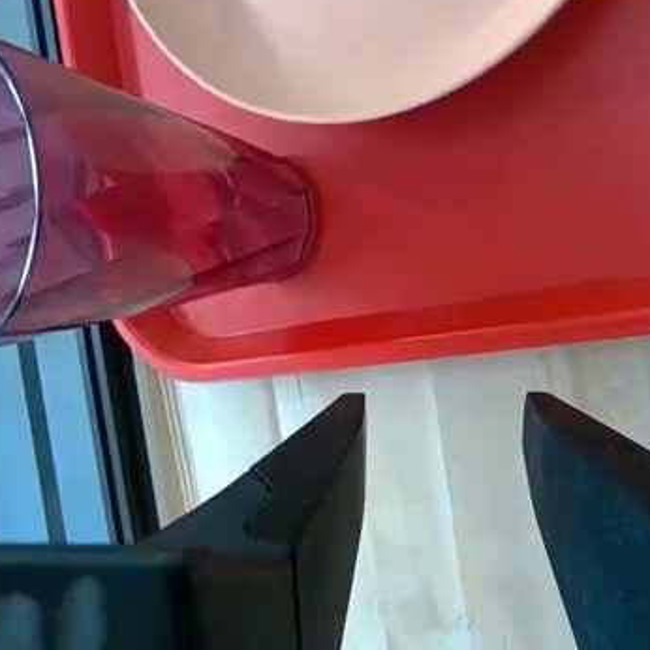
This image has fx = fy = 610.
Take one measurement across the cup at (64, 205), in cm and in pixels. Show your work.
Real size ≈ 7.8 cm
Endpoints: (8, 341), (113, 89)
Size in pixels = sqrt((113 - 8)^2 + (341 - 89)^2) = 273 px
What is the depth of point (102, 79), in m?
0.330
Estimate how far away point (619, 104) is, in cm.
23.8
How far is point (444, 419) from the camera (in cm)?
27.9
